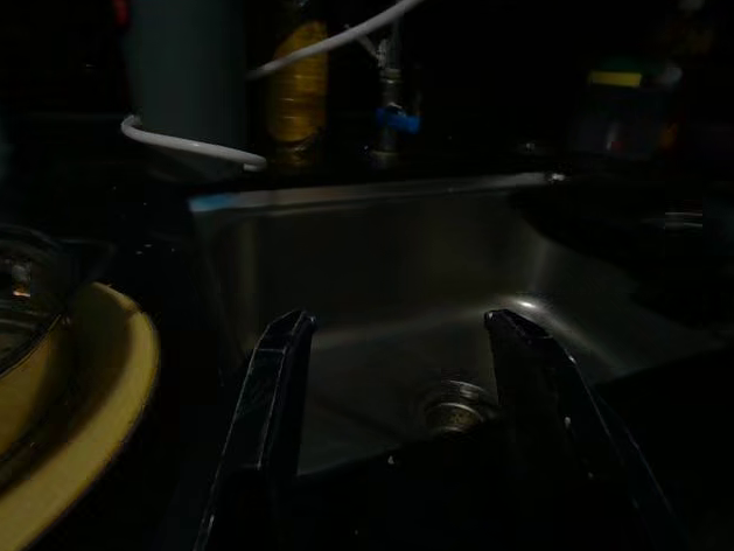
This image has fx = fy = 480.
What depth does the camera see the point at 358,392 at (centimetres)? approx. 54.8 centimeters
Camera-to-point at 221,113 range (centimetres)? approx. 47.7 centimeters
From the camera's point of view, how much farther is the point at 306,23 than the point at 14,264 (centimetres)? approx. 30.8 centimeters
Does the gap between the lens and the point at 607,68 exceed 38 centimeters? yes
